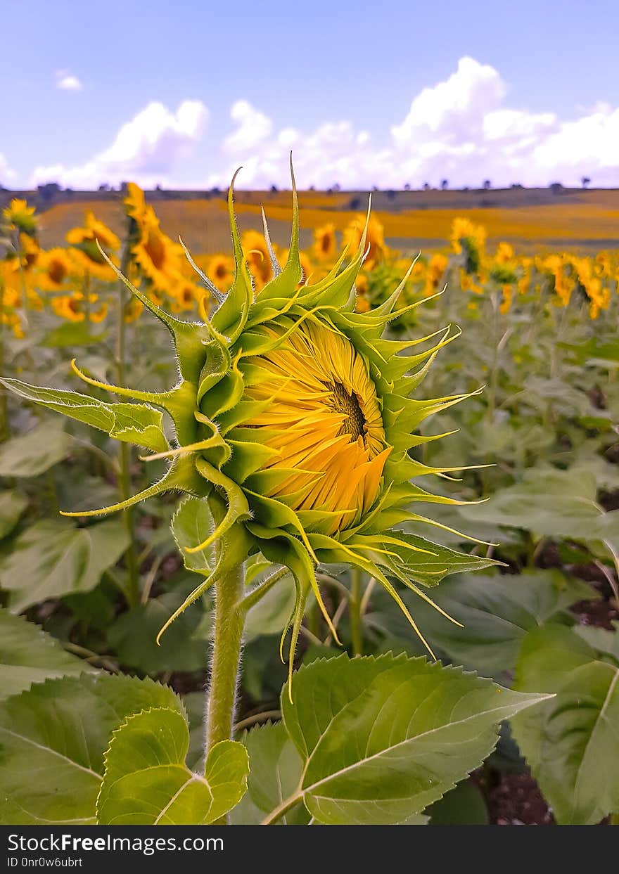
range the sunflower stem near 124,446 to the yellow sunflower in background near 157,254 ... 278 millimetres
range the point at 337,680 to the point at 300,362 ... 184 millimetres
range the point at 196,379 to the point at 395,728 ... 221 millimetres
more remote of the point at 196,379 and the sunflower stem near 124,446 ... the sunflower stem near 124,446
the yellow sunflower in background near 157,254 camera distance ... 1079 millimetres
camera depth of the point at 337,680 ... 500 millimetres
